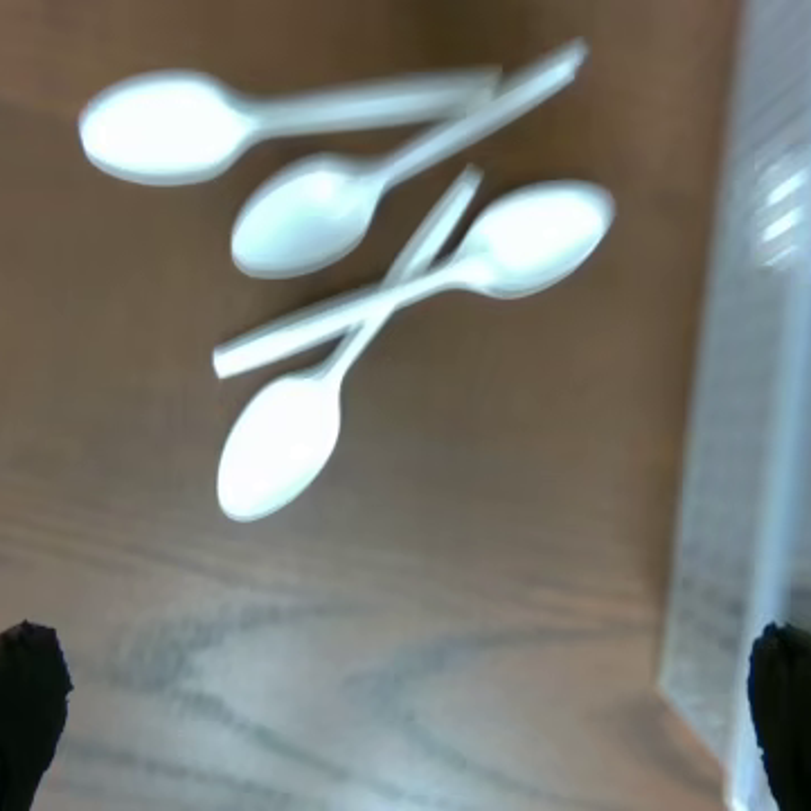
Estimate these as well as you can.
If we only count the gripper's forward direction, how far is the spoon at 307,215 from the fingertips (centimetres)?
22.5
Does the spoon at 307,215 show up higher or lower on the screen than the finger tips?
higher
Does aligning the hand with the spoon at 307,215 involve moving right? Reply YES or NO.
NO
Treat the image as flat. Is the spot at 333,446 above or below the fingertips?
above
